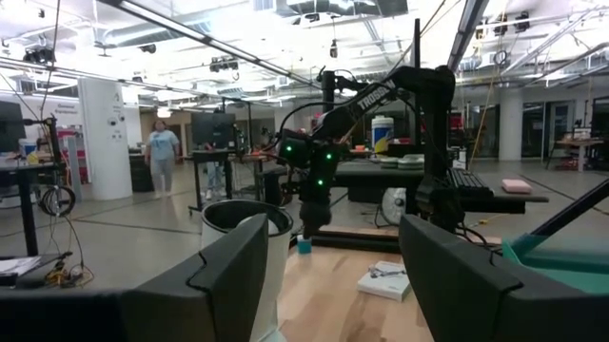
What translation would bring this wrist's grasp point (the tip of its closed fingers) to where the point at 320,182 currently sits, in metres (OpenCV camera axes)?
(0.015, -0.002, 0.485)

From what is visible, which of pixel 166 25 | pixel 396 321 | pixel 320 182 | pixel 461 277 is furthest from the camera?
pixel 166 25

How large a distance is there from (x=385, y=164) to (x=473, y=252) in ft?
4.375

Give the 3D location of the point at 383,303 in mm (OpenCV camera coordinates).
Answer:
(141, 237, 562)

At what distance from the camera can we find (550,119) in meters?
5.049

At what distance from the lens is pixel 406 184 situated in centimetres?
121.0

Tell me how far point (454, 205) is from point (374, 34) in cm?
479.9

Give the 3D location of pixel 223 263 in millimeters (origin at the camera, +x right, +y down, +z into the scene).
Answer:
(-19, 20, 68)

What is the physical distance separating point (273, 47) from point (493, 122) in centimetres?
391.5

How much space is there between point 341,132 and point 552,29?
5.913 meters

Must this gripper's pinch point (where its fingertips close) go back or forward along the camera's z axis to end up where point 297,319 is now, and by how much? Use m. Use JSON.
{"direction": "forward", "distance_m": 0.416}

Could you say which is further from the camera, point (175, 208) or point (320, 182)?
point (175, 208)

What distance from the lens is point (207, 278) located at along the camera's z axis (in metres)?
0.062

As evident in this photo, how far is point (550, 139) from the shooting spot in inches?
200.43

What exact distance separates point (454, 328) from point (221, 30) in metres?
5.191

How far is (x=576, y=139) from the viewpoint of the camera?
4.909 meters

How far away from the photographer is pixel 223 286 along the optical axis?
6.3 centimetres

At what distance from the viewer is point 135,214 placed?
424.3 cm

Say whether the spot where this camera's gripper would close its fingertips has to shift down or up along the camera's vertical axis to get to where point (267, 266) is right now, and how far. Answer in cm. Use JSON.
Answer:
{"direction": "down", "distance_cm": 8.8}

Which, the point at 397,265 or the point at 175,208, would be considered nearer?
the point at 397,265

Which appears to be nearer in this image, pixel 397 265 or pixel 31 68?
pixel 397 265

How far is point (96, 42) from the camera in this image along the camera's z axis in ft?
14.700

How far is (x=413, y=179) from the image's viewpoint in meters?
1.196

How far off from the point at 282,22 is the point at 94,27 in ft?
8.715

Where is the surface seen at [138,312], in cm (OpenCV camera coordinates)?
(-2.0, 1.7, 3.7)

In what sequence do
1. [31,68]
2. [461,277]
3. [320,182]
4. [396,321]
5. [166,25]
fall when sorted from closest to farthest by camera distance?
[461,277] < [396,321] < [320,182] < [166,25] < [31,68]

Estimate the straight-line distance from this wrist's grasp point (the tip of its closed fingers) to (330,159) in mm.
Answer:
498
